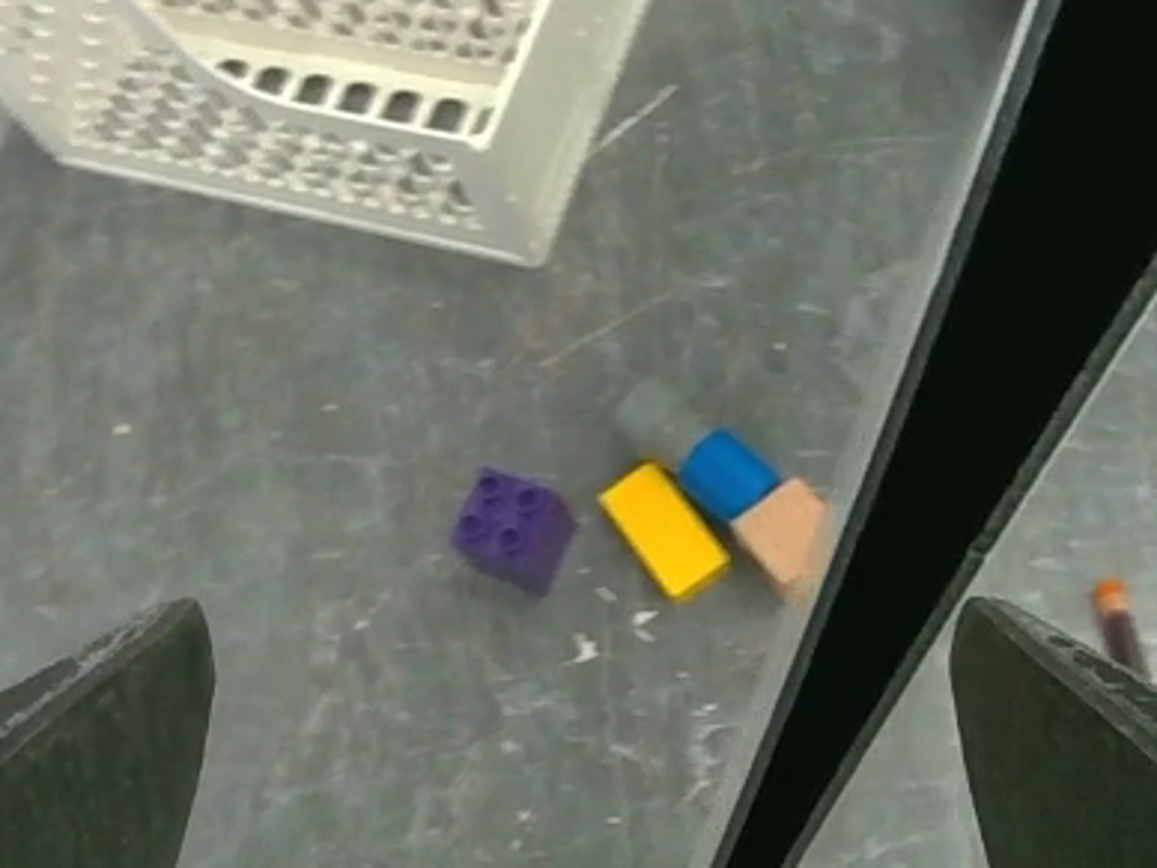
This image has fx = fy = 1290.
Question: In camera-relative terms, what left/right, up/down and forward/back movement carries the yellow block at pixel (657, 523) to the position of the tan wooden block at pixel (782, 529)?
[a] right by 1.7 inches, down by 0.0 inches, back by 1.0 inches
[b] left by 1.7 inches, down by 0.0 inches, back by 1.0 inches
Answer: [a] right by 1.7 inches, down by 0.0 inches, back by 1.0 inches

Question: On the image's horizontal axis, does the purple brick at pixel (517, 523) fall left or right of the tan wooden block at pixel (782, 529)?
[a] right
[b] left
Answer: [b] left

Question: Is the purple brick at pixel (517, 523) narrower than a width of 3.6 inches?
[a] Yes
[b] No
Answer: [a] Yes

